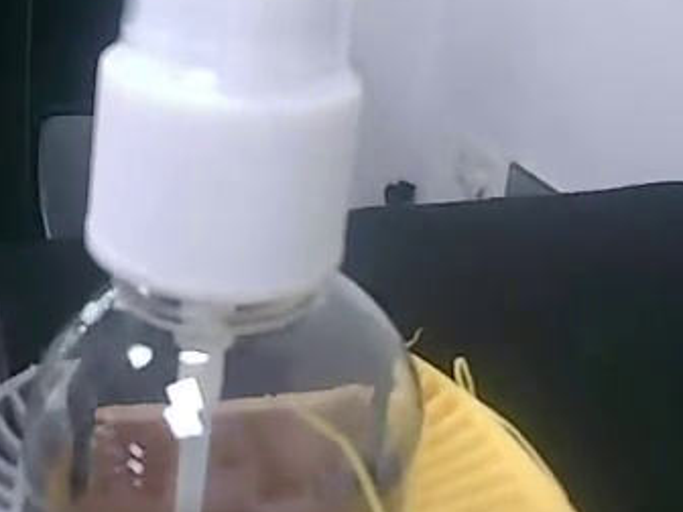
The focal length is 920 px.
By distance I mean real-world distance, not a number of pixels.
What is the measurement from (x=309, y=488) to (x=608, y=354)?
0.220 m

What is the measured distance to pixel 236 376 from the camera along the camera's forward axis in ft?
0.283

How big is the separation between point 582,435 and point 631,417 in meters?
0.018

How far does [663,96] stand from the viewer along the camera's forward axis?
1142mm

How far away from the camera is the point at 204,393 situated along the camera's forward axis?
8.6cm

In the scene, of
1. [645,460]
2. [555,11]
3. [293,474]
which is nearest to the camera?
[293,474]

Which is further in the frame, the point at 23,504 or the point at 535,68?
the point at 535,68

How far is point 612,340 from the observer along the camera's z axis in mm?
301

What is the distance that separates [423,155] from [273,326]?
1.674 m

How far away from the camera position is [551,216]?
37.8 centimetres

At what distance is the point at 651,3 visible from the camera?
114.1cm

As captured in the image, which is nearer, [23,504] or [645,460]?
[23,504]

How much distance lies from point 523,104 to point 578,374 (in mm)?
1197

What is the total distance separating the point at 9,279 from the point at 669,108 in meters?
0.971

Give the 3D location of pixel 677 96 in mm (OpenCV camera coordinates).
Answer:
(384, -185, 1120)

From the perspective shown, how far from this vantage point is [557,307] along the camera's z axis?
31.6 cm

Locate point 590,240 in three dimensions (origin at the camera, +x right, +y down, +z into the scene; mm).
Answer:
(92, -6, 361)

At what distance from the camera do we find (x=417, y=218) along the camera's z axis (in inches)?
14.60

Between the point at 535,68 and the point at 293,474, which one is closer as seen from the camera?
the point at 293,474

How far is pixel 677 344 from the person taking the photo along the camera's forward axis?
30.1cm

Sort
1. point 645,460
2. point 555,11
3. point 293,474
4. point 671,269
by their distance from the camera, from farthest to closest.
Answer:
point 555,11 > point 671,269 > point 645,460 > point 293,474

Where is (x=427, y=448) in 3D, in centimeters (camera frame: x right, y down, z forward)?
(0.9, 2.1, 10.3)
